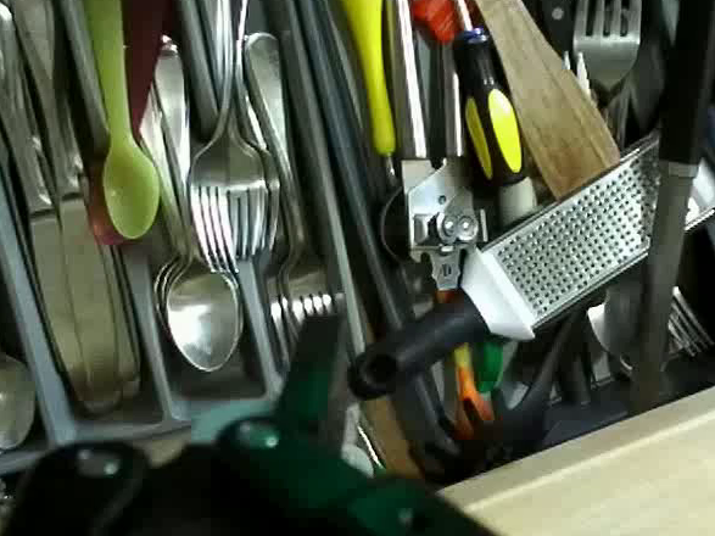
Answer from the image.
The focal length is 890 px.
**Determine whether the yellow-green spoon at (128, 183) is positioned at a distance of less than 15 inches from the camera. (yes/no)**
No.

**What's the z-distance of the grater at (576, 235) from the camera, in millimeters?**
551

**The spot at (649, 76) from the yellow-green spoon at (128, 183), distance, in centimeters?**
32.9

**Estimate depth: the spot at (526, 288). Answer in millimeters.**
552

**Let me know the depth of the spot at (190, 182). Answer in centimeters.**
53.2

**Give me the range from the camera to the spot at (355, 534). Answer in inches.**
3.5

